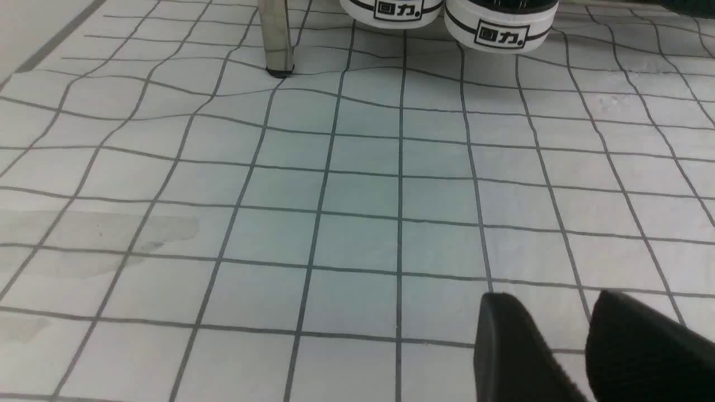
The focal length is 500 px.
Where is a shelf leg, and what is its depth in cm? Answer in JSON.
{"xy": [276, 38], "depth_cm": 38.9}
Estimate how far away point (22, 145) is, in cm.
33.0
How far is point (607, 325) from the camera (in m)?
0.106
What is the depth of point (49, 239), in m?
0.276
